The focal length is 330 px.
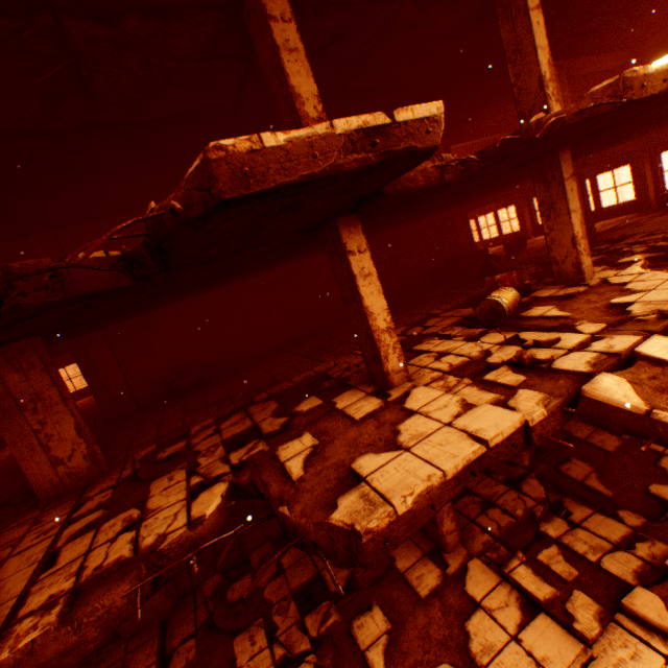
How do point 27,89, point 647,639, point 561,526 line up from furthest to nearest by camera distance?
point 561,526, point 27,89, point 647,639

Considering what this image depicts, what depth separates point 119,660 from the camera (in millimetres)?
5805

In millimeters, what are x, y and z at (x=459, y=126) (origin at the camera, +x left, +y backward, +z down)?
(-5163, -13711, -8505)

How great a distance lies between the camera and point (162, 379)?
1075cm

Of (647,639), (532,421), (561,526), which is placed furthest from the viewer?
(561,526)

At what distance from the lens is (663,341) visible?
3.87m

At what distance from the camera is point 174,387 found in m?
9.87

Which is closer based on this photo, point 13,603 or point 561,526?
point 13,603

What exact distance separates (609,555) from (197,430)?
274 inches

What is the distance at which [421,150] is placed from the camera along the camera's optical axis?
9.13 feet

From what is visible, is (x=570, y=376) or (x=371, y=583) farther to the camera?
(x=371, y=583)

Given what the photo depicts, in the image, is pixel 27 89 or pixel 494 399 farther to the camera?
pixel 27 89

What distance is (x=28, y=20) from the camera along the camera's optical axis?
3.70m

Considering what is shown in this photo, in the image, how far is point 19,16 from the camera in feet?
11.9

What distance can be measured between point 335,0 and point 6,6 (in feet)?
13.1

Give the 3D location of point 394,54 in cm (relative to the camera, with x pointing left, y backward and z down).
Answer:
(-123, -683, -571)

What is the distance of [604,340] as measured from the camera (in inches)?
171

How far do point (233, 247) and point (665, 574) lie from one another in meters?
7.23

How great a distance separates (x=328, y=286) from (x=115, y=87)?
8.70 meters

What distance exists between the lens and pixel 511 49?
6.37 m

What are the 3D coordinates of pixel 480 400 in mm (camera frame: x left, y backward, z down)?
(-1758, -4004, 795)

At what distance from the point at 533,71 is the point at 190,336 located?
35.9 ft

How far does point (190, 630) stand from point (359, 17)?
10.9 m
